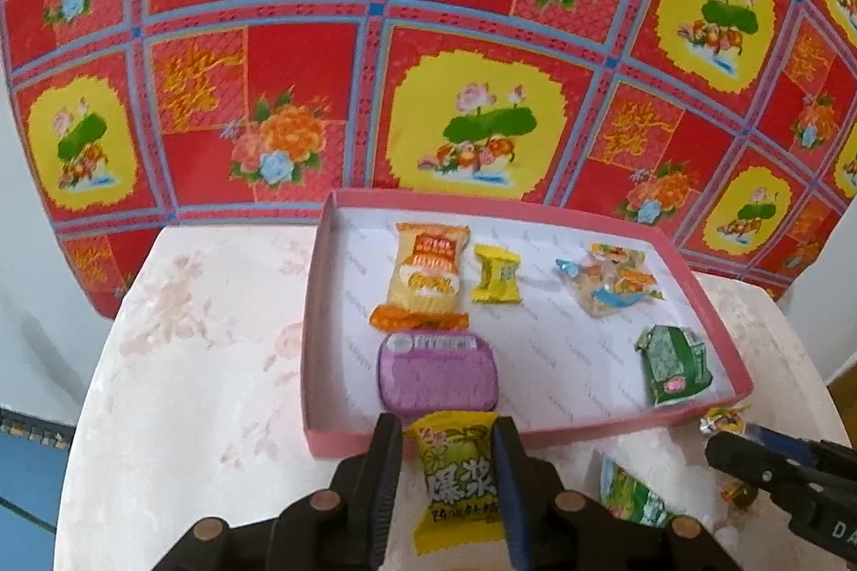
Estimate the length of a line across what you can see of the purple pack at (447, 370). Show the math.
True size ≈ 5.9 cm
Edge pixels: (378, 379), (495, 365)
Size in pixels = √((495 − 378)² + (379 − 365)²) = 118 px
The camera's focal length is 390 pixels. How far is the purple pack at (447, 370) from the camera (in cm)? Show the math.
Depth = focal length × true size / size in pixels = 390 × 5.9 / 118 = 19.5 cm
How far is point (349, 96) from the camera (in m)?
0.200
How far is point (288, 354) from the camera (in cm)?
19.6
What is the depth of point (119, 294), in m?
0.276
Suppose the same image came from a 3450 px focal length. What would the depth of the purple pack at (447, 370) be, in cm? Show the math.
Depth = focal length × true size / size in pixels = 3450 × 5.9 / 118 = 172.5 cm
